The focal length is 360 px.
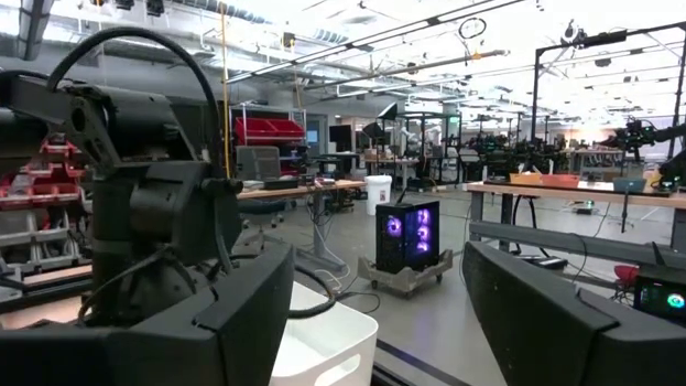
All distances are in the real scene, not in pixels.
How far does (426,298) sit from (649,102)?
13.896 feet

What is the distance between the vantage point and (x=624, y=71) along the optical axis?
4.232 meters

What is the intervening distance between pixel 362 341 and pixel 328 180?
105.97 inches

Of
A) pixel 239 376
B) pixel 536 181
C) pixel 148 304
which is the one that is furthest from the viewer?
pixel 536 181

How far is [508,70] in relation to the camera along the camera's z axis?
4933 millimetres

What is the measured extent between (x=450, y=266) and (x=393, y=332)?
0.856 metres

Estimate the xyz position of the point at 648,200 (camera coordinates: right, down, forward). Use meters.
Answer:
(1.422, 0.034, 1.646)

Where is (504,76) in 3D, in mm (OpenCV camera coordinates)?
(2293, -1645, 5034)

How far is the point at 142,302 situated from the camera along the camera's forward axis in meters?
0.256

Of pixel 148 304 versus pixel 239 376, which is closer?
pixel 239 376

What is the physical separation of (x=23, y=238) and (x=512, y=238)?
2604mm

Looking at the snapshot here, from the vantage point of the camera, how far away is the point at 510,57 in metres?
4.924

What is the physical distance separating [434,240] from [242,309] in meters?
2.636

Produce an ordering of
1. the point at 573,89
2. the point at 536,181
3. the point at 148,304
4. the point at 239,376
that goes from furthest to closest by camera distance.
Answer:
the point at 573,89 > the point at 536,181 > the point at 148,304 > the point at 239,376

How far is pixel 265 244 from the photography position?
127.30 inches

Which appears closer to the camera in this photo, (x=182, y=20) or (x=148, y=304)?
(x=148, y=304)

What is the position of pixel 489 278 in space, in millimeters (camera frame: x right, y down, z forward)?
(37, 21, 89)

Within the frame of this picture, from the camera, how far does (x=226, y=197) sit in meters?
0.272

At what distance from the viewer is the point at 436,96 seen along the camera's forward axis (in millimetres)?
5171

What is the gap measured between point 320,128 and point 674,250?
13.017 ft

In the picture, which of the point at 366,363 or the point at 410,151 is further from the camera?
the point at 410,151

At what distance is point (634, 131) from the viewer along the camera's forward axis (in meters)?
1.862

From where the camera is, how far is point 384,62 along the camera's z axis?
5.058 metres
